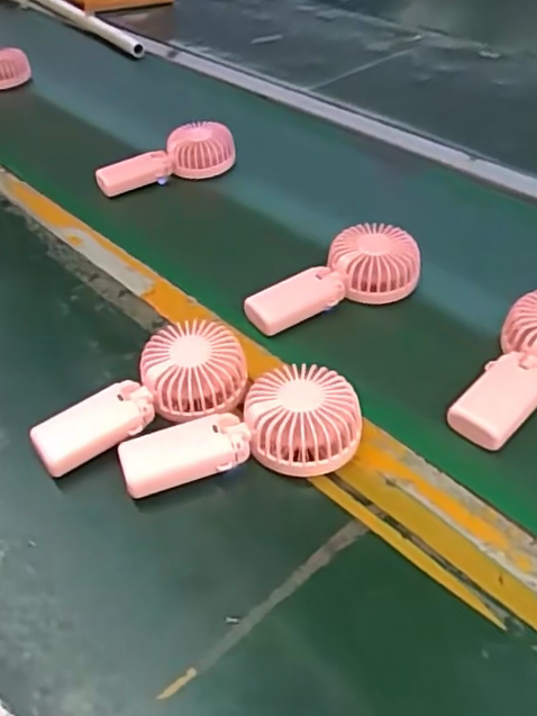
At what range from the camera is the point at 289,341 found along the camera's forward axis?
2.145 ft

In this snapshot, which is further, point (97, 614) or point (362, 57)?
point (362, 57)

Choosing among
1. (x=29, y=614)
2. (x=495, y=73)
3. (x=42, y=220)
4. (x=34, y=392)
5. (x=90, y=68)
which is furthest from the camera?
(x=90, y=68)

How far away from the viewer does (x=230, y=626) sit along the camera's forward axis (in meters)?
0.442

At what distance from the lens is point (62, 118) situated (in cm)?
98.7

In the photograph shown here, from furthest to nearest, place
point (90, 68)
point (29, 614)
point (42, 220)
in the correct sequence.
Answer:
point (90, 68)
point (42, 220)
point (29, 614)

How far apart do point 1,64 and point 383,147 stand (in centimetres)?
61.3

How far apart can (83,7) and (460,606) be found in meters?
1.310

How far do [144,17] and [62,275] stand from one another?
0.841 m

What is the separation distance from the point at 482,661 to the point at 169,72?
3.280ft

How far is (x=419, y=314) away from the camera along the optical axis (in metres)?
0.684

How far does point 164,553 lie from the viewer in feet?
1.561

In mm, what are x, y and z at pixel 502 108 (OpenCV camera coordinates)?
(335, -366, 1014)

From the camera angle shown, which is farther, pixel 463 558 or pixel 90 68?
pixel 90 68

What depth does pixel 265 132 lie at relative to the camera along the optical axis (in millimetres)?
958

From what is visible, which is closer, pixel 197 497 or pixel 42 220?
pixel 197 497

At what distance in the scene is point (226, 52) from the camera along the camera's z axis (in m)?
1.173

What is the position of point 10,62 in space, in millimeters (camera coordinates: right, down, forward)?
(-410, -473, 1003)

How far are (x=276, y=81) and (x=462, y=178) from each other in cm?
39.9

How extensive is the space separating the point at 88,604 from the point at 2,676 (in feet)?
0.214

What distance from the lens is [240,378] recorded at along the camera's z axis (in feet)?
1.836

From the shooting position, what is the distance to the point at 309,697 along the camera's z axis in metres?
0.414

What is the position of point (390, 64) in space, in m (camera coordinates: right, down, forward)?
(0.196, -0.483, 1.111)
